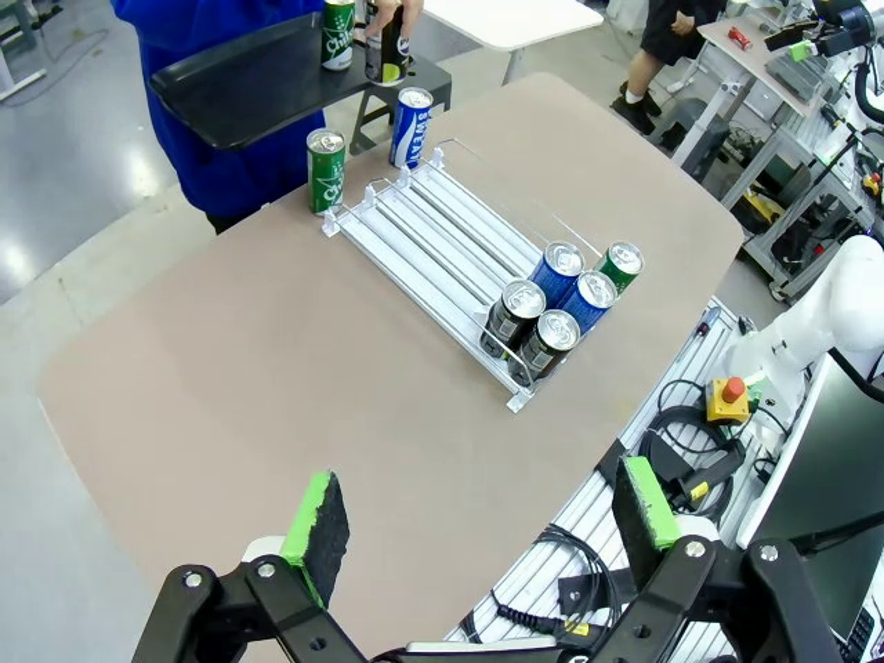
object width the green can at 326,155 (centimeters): 4.8
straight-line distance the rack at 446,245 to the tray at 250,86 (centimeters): 40.4
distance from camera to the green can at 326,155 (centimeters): 61.5
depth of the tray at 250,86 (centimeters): 67.7
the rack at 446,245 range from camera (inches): 28.8
